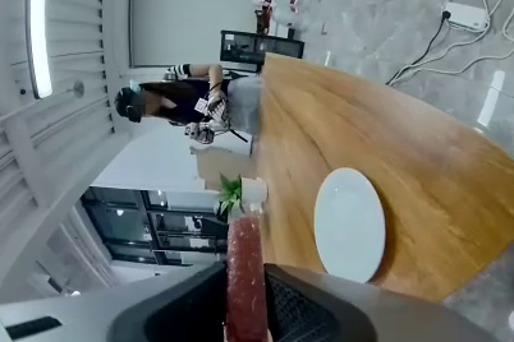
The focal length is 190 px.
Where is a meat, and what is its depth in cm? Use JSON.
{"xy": [246, 275], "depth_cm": 9.5}
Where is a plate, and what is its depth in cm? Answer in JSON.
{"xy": [349, 225], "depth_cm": 22.7}
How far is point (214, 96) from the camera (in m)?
0.886
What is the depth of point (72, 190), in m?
1.852
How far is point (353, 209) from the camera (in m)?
0.223
